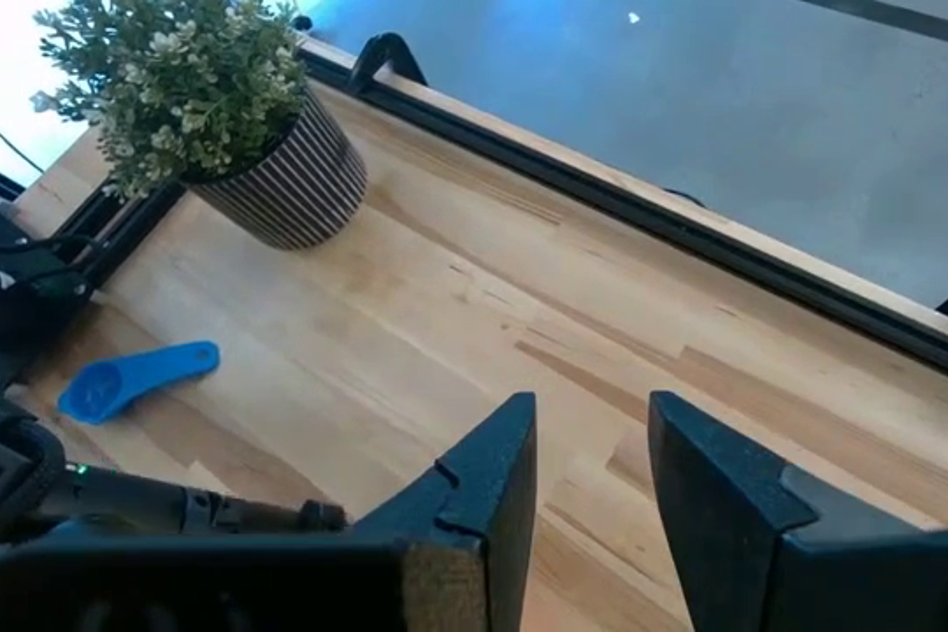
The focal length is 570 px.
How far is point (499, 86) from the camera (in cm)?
173.6
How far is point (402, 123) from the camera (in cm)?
57.9
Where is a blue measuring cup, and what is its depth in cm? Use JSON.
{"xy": [122, 378], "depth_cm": 49.2}
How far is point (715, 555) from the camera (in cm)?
7.5
